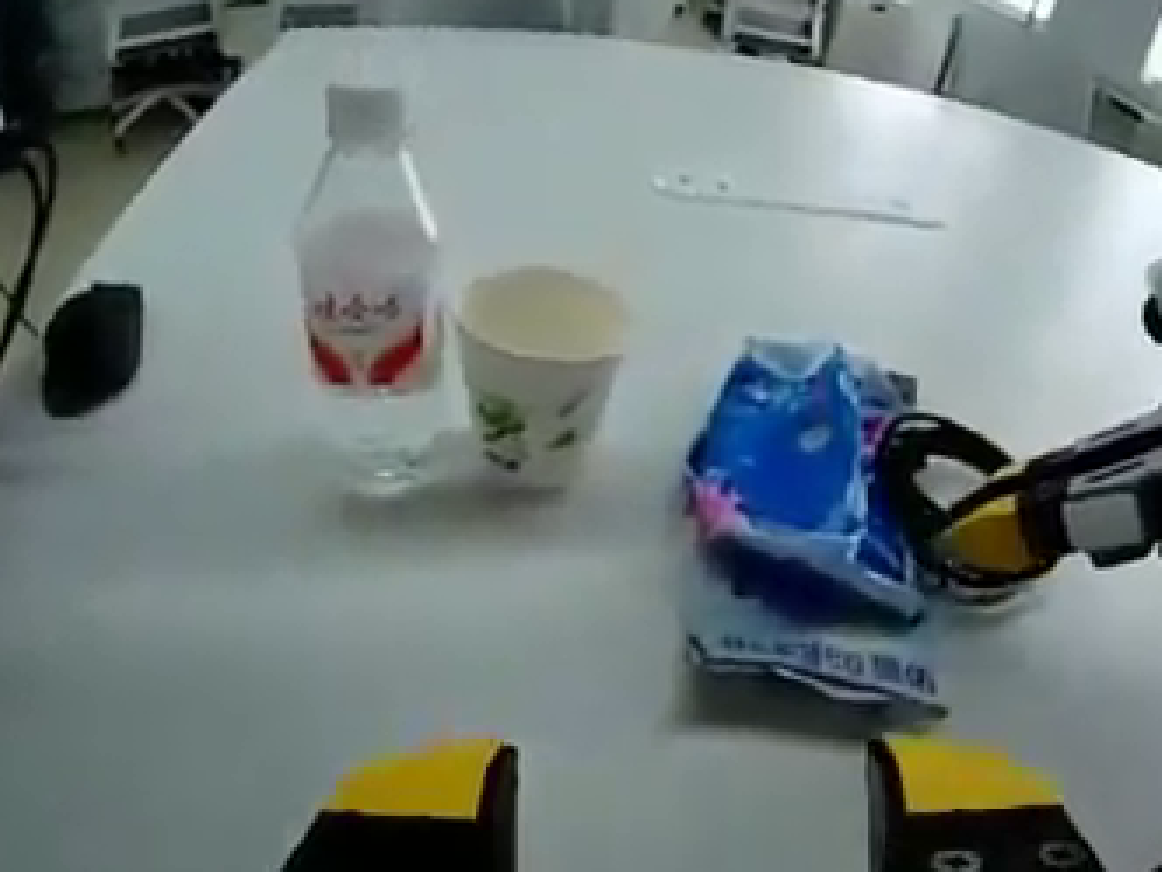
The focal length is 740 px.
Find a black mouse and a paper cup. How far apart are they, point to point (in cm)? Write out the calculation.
Black mouse: at (92, 344), depth ~ 29.0 cm
Paper cup: at (544, 327), depth ~ 29.9 cm
Difference across the image ~ 25.1 cm
Depth difference = 29.9 - 29.0 = 0.9 cm
Distance = sqrt(difference across the image**2 + depth difference**2) = sqrt(25.1**2 + 0.9**2) = 25.1 cm
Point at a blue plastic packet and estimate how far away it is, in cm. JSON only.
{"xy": [792, 527], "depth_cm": 29.4}
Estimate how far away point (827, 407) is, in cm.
35.2
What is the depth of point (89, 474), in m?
0.26
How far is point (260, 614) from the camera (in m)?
0.24
